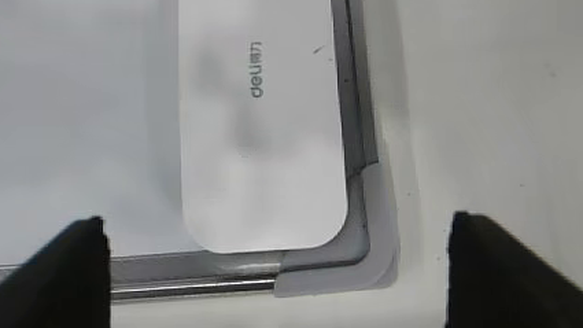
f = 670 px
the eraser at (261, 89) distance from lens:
25.1 centimeters.
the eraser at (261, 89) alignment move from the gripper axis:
Left: 0.3 centimeters / down: 2.1 centimeters.
